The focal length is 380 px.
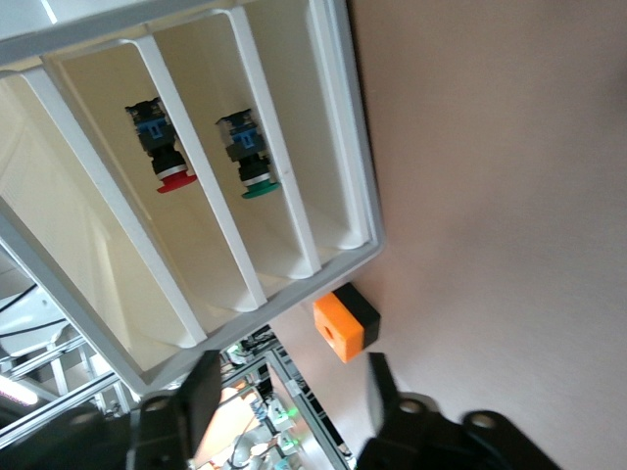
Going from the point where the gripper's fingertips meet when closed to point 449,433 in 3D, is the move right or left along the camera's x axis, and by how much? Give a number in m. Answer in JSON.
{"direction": "right", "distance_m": 0.049}

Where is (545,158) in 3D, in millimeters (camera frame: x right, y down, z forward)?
(135, -48, 222)

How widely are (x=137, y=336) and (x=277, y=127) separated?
22.4 centimetres

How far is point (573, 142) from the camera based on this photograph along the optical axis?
205 millimetres

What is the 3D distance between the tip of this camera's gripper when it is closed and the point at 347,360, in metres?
0.406

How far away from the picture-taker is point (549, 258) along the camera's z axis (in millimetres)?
252

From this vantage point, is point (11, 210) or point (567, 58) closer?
point (567, 58)

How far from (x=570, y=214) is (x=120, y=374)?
0.362 metres

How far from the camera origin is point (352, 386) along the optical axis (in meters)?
0.817

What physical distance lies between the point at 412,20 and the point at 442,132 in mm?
79

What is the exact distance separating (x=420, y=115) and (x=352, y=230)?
0.170 meters

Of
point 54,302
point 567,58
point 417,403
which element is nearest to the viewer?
point 417,403

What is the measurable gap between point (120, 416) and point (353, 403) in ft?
2.782

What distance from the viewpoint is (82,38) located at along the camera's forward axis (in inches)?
8.73

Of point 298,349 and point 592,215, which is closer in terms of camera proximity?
point 592,215

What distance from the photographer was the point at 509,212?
0.859 ft

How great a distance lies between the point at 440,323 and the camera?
404 millimetres

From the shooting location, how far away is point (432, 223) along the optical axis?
34.0 cm

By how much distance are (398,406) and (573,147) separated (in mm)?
179

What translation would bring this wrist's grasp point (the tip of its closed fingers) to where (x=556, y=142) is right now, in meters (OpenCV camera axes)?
(0.146, -0.117, 0.048)

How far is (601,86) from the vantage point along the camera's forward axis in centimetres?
18.3

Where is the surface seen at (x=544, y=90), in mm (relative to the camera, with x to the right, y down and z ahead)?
(124, -81, 206)

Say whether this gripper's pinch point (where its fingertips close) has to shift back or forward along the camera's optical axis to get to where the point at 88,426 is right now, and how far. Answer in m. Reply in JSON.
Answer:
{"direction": "back", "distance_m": 0.063}

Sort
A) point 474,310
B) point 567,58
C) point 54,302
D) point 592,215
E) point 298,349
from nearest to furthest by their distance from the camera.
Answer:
1. point 567,58
2. point 592,215
3. point 54,302
4. point 474,310
5. point 298,349

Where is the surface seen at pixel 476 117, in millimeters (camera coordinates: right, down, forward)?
(106, -80, 250)

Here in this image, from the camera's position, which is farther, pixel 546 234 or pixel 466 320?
pixel 466 320

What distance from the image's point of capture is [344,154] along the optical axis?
1.188 feet
